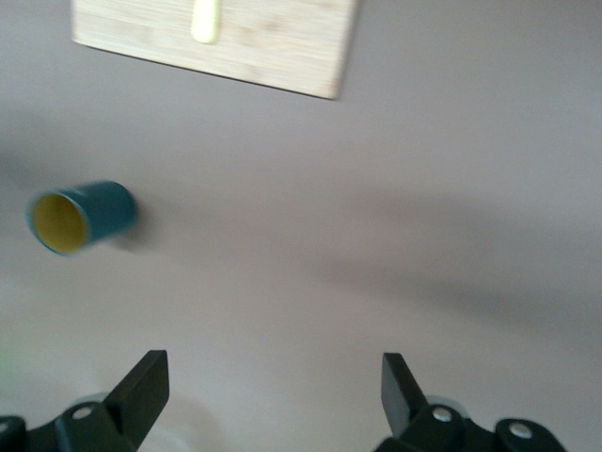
(1) How far does the camera sit from the cup? Reply in plain English.
Solution: In camera coordinates, the cup has a depth of 0.473 m.
(2) Judging by the image, how wide do you think the cup is? Reply in plain English.
Solution: In reality, the cup is 0.071 m wide.
